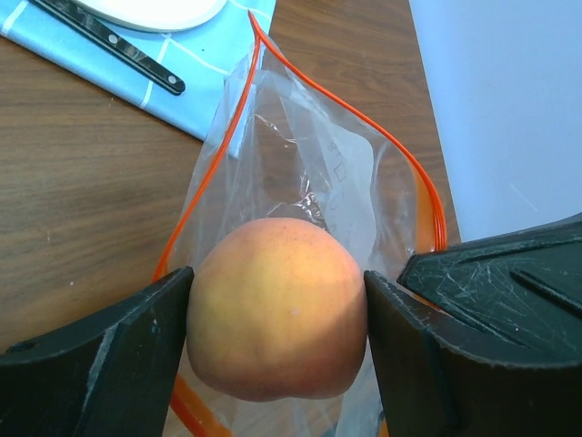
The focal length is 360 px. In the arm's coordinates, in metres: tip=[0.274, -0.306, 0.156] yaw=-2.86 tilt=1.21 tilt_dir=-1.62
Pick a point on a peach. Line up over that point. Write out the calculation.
Peach: pixel (277, 323)
Going straight down, the gripper lands at: (277, 280)
Gap right in the picture ≈ -0.023 m
Gap up in the picture ≈ -0.016 m
Picture right, in the arm's axes = (cos(yaw), sin(yaw)) = (cos(-2.86), sin(-2.86)) = (-0.961, -0.278)
Picture up, in the arm's axes = (-sin(yaw), cos(yaw)) = (0.278, -0.961)
Move = gap right · picture right + gap up · picture up = -0.023 · (-0.961, -0.278) + (-0.016) · (0.278, -0.961) = (0.018, 0.022) m
New position = tip + move = (0.274, -0.306) + (0.018, 0.022) = (0.292, -0.284) m
Distance to move = √(0.018² + 0.022²) = 0.028 m
Lined up before moving (within 0.02 m)? 0.028 ≥ 0.02, so no
